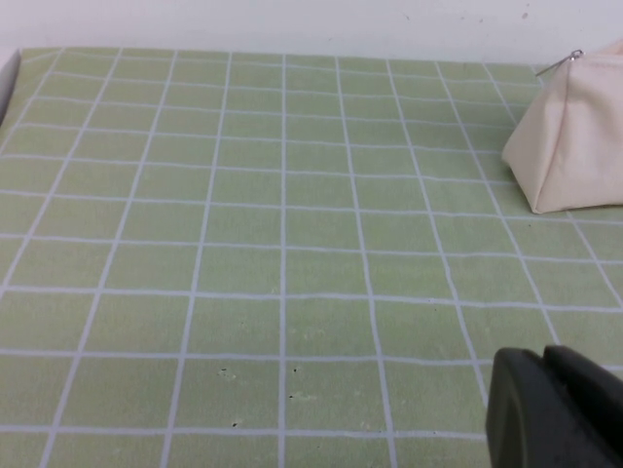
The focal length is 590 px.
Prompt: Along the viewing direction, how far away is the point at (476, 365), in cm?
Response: Its depth is about 30.8 cm.

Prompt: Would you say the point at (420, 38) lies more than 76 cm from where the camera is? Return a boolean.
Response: false

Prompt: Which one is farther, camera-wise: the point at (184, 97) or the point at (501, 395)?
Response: The point at (184, 97), I'd say.

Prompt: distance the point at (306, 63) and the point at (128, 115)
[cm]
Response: Straight line: 18.7 cm.

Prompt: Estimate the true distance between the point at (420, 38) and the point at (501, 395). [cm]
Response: My estimate is 53.9 cm.

